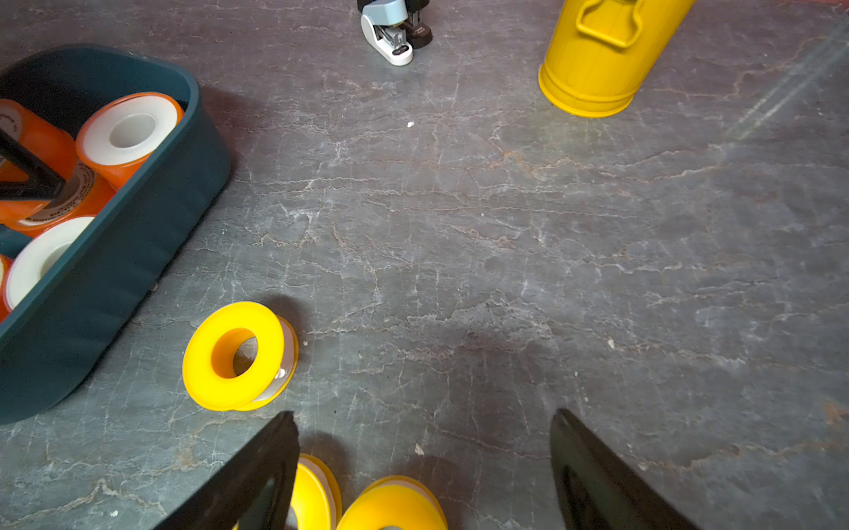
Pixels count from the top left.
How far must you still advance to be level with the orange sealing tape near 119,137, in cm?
Roughly 16.3 cm

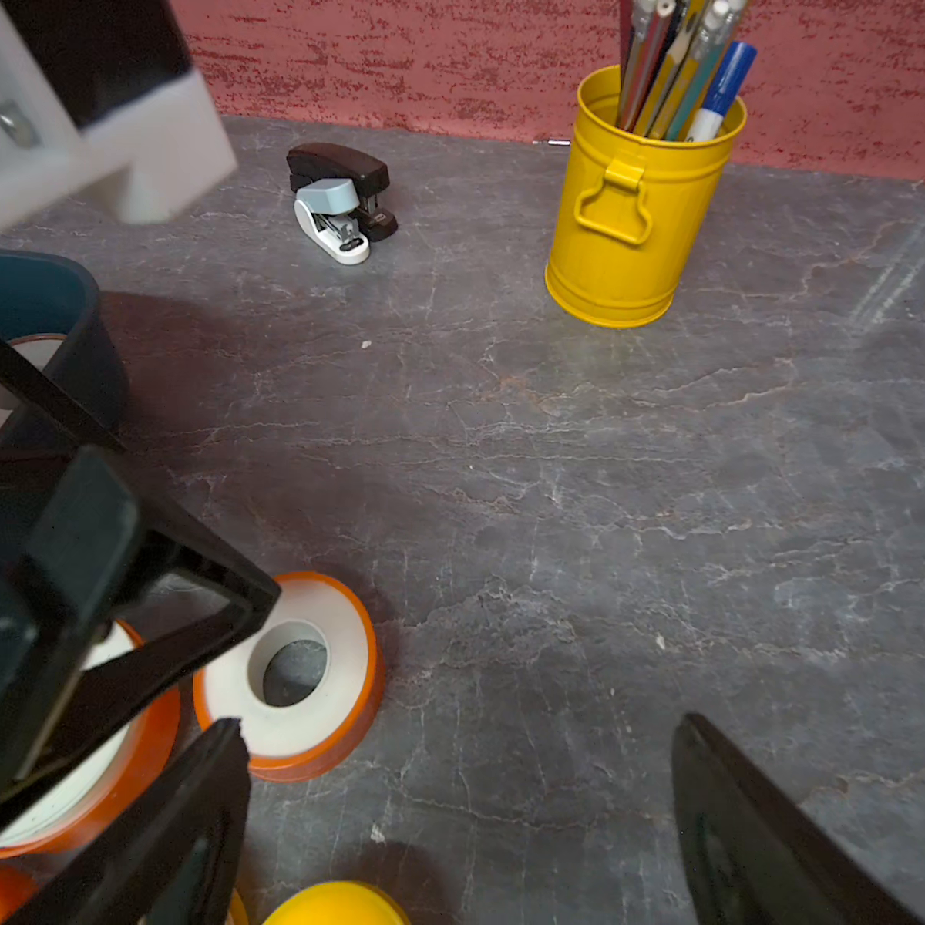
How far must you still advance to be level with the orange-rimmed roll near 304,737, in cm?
Roughly 6.3 cm

